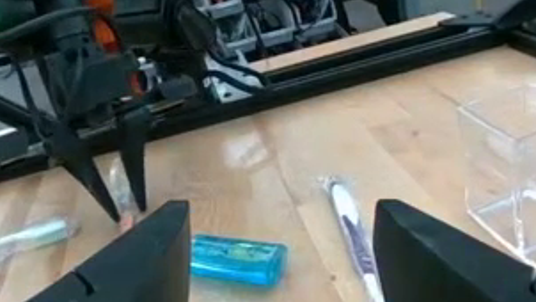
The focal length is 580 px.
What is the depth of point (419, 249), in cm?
8.5
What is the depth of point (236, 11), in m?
2.195
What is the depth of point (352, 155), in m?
0.499
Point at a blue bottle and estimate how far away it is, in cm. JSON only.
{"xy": [267, 281], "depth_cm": 35.7}
